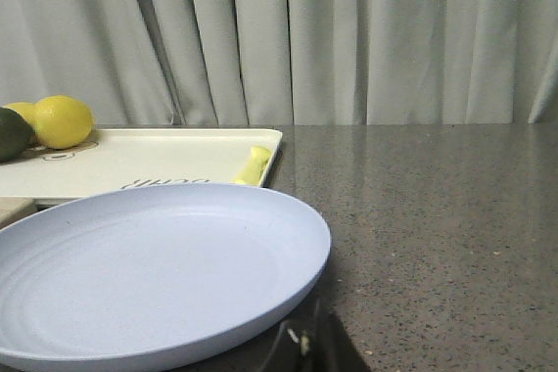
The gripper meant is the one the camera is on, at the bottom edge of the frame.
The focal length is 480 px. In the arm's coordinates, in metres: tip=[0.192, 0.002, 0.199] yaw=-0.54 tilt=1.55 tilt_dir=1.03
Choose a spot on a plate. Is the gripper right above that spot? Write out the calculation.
Plate: pixel (137, 281)
Where the gripper would land: below the picture
Gap right in the picture ≈ -0.118 m
Gap up in the picture ≈ 0.183 m
Picture right, in the arm's axes = (cos(yaw), sin(yaw)) = (cos(-0.54), sin(-0.54)) = (0.858, -0.514)
Picture up, in the arm's axes = (-sin(yaw), cos(yaw)) = (0.514, 0.858)
Move = gap right · picture right + gap up · picture up = -0.118 · (0.858, -0.514) + 0.183 · (0.514, 0.858) = (-0.007, 0.218) m
Target = tip + move = (0.192, 0.002) + (-0.007, 0.218) = (0.185, 0.220) m
Distance to move = √((-0.007)² + 0.218²) = 0.218 m
Lined up (within 0.02 m)? 0.218 ≥ 0.02, so no
